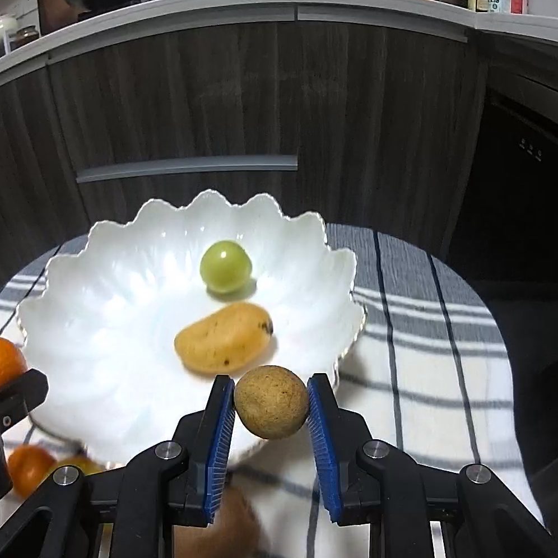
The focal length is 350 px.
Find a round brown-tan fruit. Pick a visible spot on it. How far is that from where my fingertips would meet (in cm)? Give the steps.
Where the fingertips would meet: at (272, 388), depth ≈ 12.9 cm
Round brown-tan fruit: at (270, 401), depth ≈ 10.3 cm
Forward = object depth - fingertip depth = 10.3 - 12.9 = -2.6 cm
Right of the fingertips ≈ -0.1 cm
Down from the fingertips ≈ -0.3 cm
Distance = sqrt(forward^2 + right^2 + down^2) = sqrt((-2.6)^2 + (-0.1)^2 + (-0.3)^2) = 2.6 cm
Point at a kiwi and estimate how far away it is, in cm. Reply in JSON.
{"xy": [217, 539], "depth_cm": 14.3}
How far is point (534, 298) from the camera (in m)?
0.449
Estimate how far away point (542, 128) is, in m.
0.370
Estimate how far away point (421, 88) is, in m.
0.581
